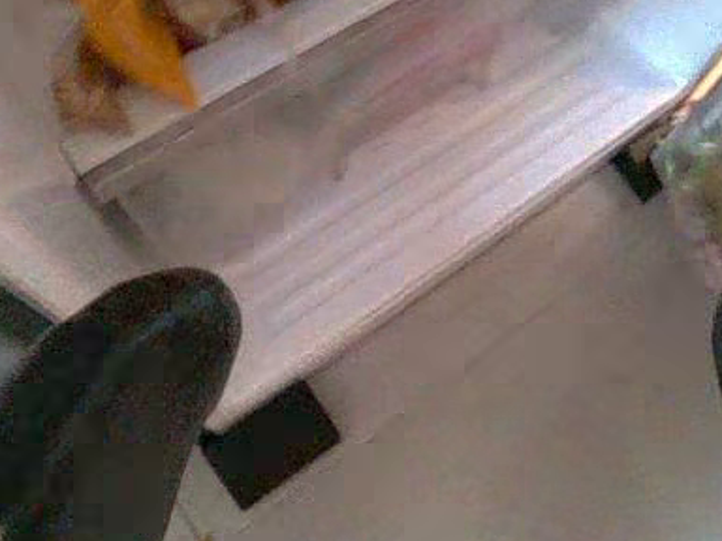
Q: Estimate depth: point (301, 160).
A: 697 mm
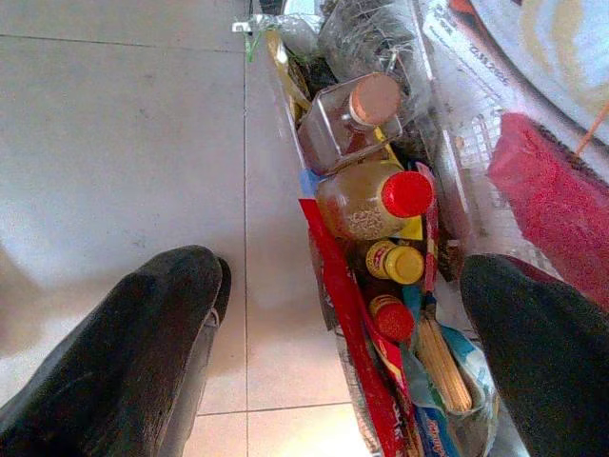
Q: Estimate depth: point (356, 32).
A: 352 mm
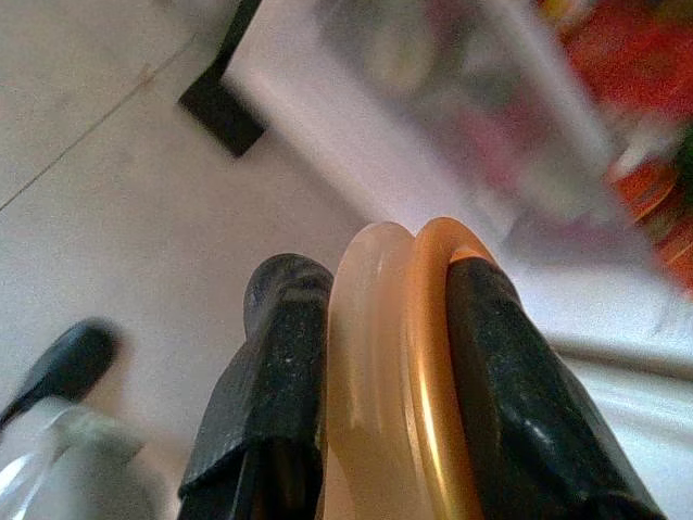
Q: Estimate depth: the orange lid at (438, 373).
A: 68 mm
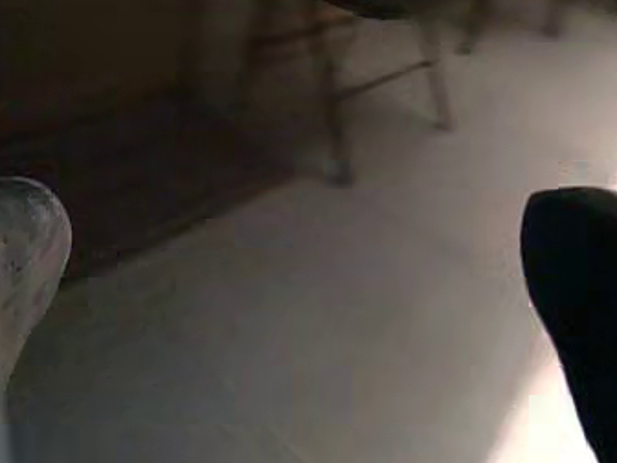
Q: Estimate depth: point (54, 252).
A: 95 mm
